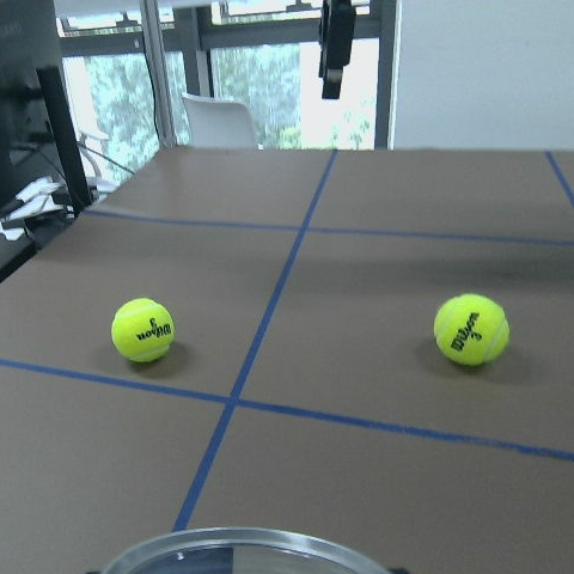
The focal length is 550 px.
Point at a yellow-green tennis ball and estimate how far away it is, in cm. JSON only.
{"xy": [470, 322], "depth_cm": 53.4}
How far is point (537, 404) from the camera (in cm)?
51.3
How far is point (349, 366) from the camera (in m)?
0.584
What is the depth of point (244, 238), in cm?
86.5
